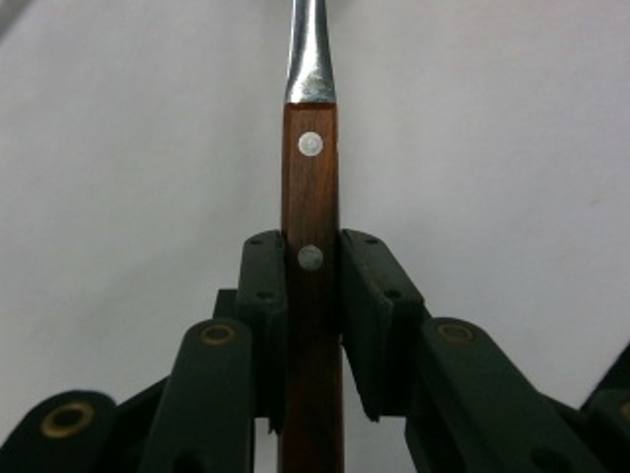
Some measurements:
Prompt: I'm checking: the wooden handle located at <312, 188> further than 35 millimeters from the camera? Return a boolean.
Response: True

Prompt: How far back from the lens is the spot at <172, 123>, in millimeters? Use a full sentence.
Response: The camera is separated from the spot at <172, 123> by 129 millimeters.

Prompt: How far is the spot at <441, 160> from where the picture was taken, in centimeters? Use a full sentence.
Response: Relative to the camera, the spot at <441, 160> sits at a depth of 13.8 centimeters.

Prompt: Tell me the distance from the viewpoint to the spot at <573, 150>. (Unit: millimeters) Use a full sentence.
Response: The z-distance from the camera to the spot at <573, 150> is 142 millimeters.

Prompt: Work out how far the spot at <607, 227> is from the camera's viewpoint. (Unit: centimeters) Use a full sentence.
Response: In this image, the depth of the spot at <607, 227> is roughly 14.3 centimeters.

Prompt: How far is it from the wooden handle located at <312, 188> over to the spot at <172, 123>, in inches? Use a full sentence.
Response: A straight line from the wooden handle located at <312, 188> to the spot at <172, 123> would be 2.6 inches long.

